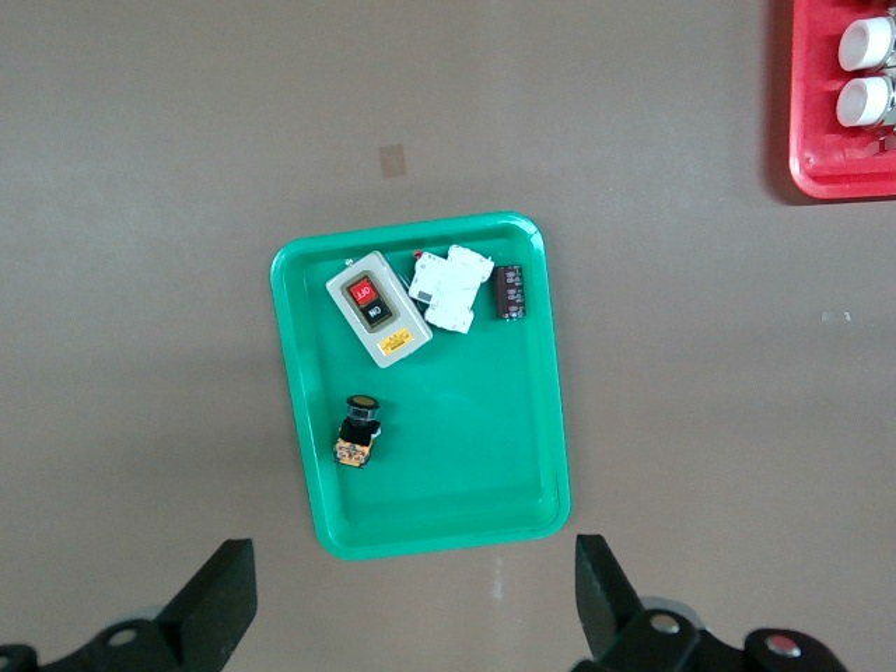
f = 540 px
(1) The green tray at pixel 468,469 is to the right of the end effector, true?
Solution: Yes
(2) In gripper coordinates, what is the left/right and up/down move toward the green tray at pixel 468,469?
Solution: Right: 1.0 in, then down: 4.3 in
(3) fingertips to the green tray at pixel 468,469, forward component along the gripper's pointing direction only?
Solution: 15.9 in
